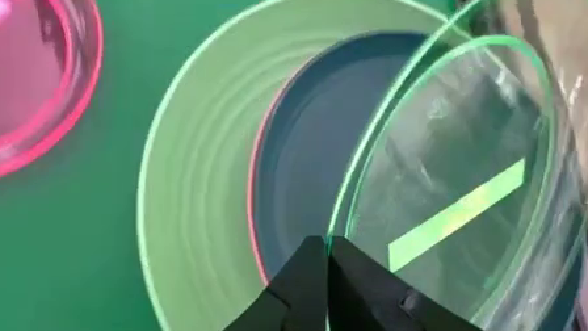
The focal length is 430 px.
Relative to the camera, point (232,156) sits at a depth of 23 cm.
The actual distance between point (319,84) and the dark teal plate at (306,164) is close to 4 cm.
The dark teal plate at (306,164) appears at a camera distance of 22 cm.
The camera sees the light green plate at (194,191) at a depth of 22 cm.
